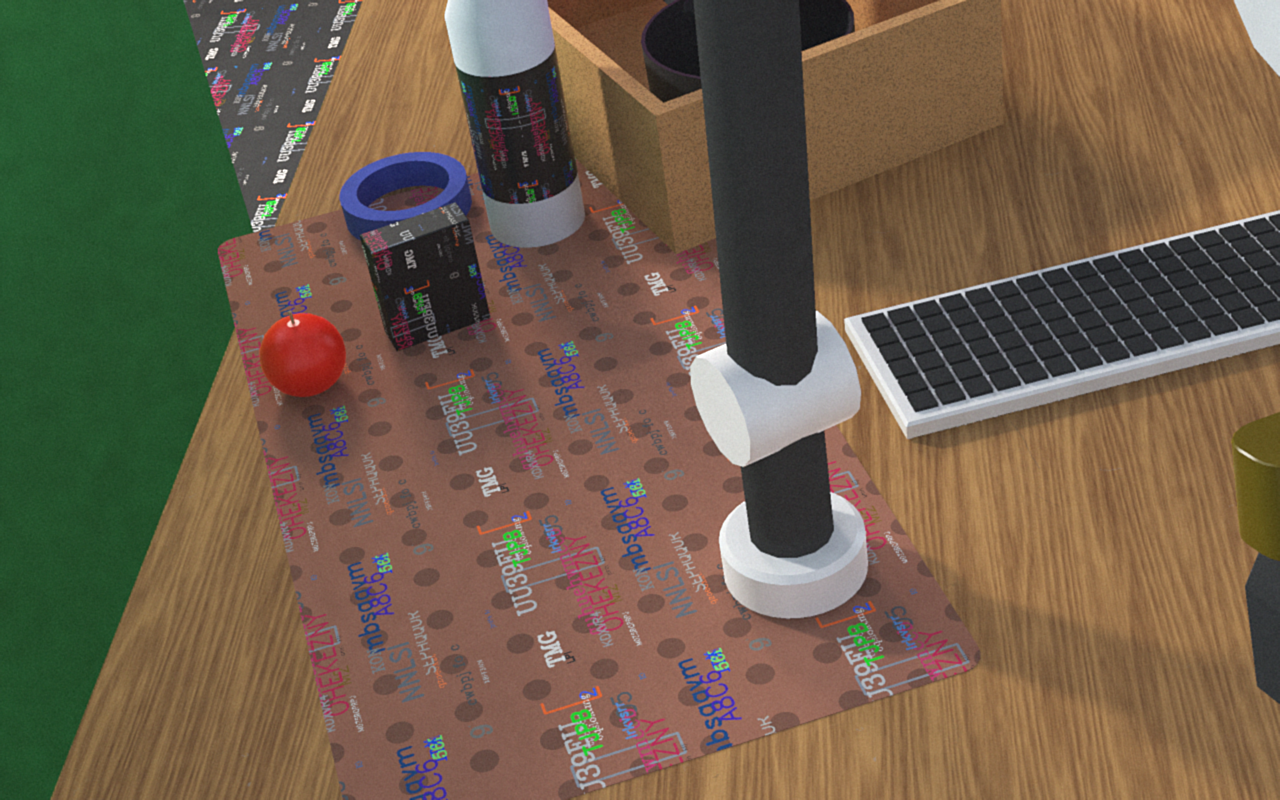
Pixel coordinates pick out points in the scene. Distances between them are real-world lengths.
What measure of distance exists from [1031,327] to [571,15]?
25.38 inches

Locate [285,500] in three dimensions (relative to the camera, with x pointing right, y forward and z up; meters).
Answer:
(-0.238, 1.301, -0.067)

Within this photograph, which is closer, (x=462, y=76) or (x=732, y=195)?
(x=732, y=195)

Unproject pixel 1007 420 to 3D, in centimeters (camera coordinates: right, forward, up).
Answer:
(24.0, 126.6, -1.3)

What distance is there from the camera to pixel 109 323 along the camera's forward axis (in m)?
2.051

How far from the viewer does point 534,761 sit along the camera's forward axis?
108.6 centimetres

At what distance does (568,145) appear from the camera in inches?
58.38

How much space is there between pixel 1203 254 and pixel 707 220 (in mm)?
363

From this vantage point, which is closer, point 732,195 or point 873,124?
point 732,195

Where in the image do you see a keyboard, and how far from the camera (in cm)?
(1075, 326), 130.8 cm

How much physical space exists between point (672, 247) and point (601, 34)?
0.373 metres

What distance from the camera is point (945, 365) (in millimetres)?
1296

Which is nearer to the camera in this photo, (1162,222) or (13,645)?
(1162,222)

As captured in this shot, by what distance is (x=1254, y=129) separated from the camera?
1.504m

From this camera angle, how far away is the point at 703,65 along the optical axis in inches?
37.15

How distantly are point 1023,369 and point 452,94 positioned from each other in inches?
26.11

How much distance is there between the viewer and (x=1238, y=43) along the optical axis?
1.611 meters

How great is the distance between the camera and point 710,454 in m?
1.279
